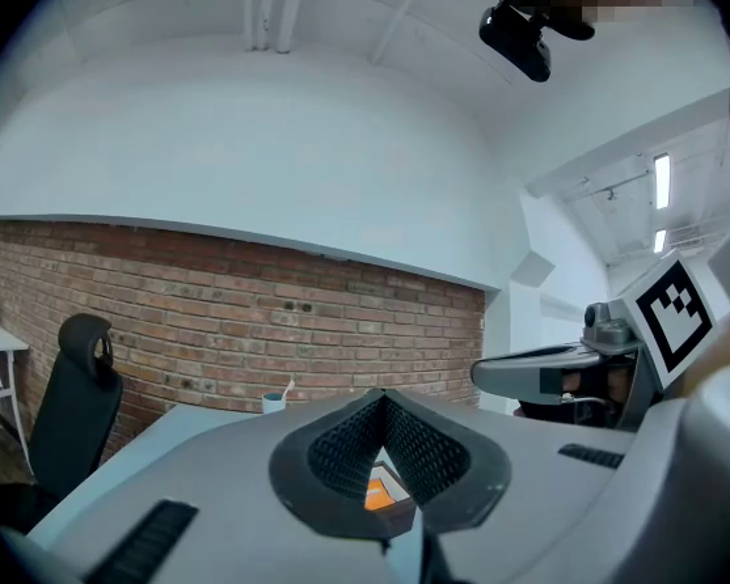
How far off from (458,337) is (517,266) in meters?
0.55

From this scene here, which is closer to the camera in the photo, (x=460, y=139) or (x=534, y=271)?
(x=534, y=271)

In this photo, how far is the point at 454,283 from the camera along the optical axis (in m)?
1.09

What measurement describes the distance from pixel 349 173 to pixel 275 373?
2.914ft

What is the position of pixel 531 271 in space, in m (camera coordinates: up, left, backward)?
(0.130, -1.053, -1.008)

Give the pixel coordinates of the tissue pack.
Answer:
(383, 491)

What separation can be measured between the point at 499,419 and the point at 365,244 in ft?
2.46

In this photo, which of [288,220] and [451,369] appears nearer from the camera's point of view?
[288,220]

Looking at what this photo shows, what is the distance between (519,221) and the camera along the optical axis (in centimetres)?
95.1

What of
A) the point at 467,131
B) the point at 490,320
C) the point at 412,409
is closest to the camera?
the point at 412,409

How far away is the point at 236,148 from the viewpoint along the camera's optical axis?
63.7 centimetres

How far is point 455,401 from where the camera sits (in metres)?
0.99

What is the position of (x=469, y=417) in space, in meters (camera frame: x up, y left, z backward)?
(-0.056, -0.045, -0.072)

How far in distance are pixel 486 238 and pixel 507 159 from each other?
2.580ft

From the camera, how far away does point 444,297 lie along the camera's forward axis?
1.05 meters

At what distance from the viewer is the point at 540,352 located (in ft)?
0.46

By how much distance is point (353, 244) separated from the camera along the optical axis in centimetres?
75.6

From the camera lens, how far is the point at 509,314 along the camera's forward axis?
3.232ft
